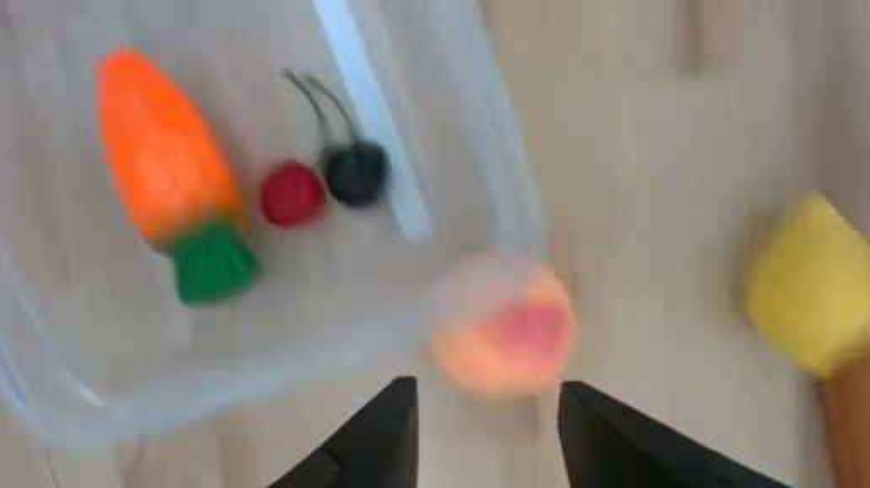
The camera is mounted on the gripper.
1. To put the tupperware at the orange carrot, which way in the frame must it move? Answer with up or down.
Up.
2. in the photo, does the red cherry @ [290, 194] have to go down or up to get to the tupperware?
Down.
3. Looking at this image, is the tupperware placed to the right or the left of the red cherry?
Left.
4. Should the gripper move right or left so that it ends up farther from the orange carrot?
Right.
